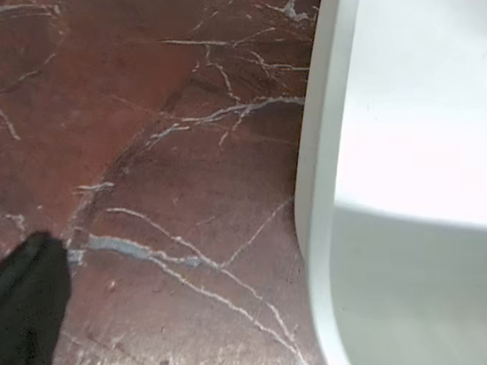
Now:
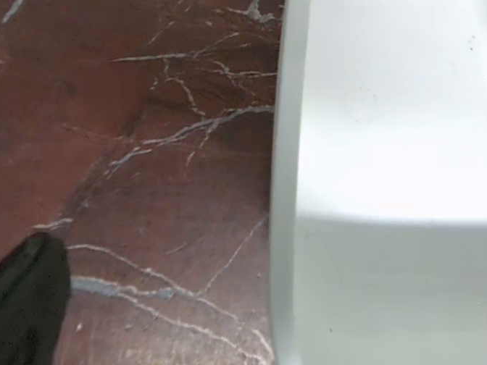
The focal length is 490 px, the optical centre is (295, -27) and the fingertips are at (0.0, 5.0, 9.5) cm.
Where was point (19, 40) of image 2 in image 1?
[79, 14]
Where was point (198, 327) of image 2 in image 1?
[220, 297]
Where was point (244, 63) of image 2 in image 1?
[277, 56]
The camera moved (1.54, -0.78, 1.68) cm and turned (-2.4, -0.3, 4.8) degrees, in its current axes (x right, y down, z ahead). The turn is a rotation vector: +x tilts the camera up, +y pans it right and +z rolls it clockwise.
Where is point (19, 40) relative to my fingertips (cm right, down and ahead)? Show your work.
Same point in image 1: (79, 14)
Lens distortion: small
Corrected for the turn = (79, 14) rotated by (2.4, 0.3, -4.8) degrees = (86, 11)
Disparity in x = 86 − 19 = 67 px
Pixels from centre = 86 − 295 = -209 px
Depth = (focal length × move right − pixels from centre × move ahead) ÷ disparity = (490 × 1.54 − (-209) × 1.68) ÷ 67 = (754.6 − (-351.12)) ÷ 67 = 1105.72 ÷ 67 = 16.5 cm
Right of the camera ≈ -9.3 cm
Down from the camera ≈ 2.1 cm
From the fingertips = (right, down, depth) − fingertips = (-9.3, 2.1, 16.5) − (0.0, 5.0, 9.5) = (-9.3, -2.9, 7.0) cm
Between the fingers? no
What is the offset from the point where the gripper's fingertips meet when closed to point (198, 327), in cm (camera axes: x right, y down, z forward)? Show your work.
Same point in image 1: (220, 297)
Lens distortion: small
Corrected for the turn = (220, 297) rotated by (2.4, 0.3, -4.8) degrees = (250, 273)
Disparity in y = 273 − 327 = -54 px
Pixels from centre = 273 − (-27) = 300 px
Depth = (focal length × move down − pixels from centre × move ahead) ÷ disparity = (490 × (-0.78) − 300 × 1.68) ÷ (-54) = (-382.2 − 504) ÷ (-54) = -886.2 ÷ (-54) = 16.4 cm
Right of the camera ≈ -3.3 cm
Down from the camera ≈ 11.1 cm
From the fingertips = (right, down, depth) − fingertips = (-3.3, 11.1, 16.4) − (0.0, 5.0, 9.5) = (-3.3, 6.1, 6.9) cm
Between the fingers? no
